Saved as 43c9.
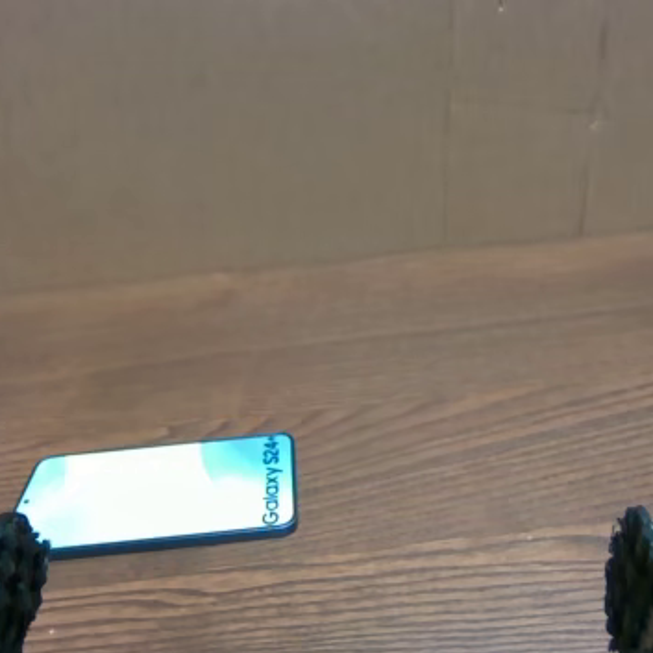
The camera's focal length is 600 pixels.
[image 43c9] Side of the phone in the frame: left.
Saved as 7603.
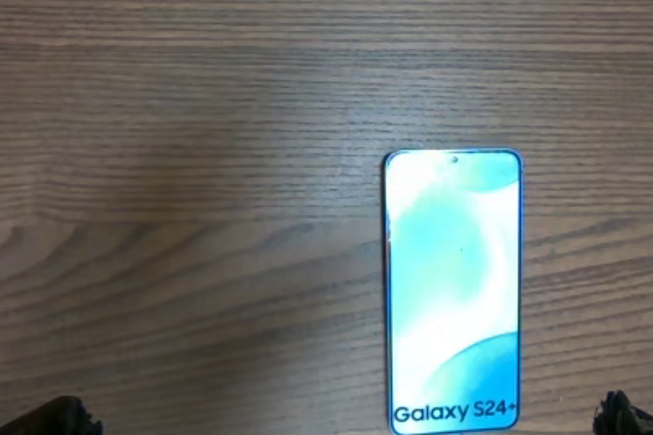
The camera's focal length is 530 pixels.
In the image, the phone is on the right.
